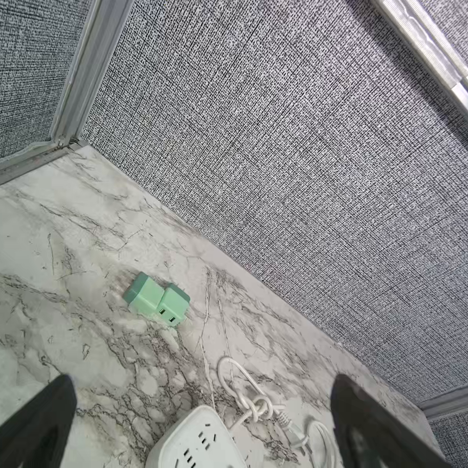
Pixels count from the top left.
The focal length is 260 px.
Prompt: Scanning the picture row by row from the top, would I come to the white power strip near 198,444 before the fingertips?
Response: No.

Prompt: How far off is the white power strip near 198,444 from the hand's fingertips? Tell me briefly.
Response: About 22.3 cm from the white power strip near 198,444.

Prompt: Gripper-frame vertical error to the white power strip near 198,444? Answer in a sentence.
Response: In the end effector's frame, the vertical correction needed to align with the white power strip near 198,444 is 20.5 cm down.

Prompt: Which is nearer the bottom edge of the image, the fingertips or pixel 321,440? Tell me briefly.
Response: Pixel 321,440 is nearer the bottom of the image than the fingertips.

